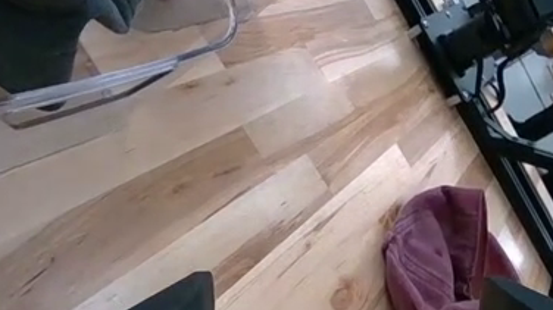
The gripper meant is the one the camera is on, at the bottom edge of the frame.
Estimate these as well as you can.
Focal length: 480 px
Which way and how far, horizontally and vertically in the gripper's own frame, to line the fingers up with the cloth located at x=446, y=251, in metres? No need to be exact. Right by 0.12 metres; down by 0.14 metres.
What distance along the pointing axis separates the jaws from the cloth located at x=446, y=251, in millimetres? 339 millimetres.
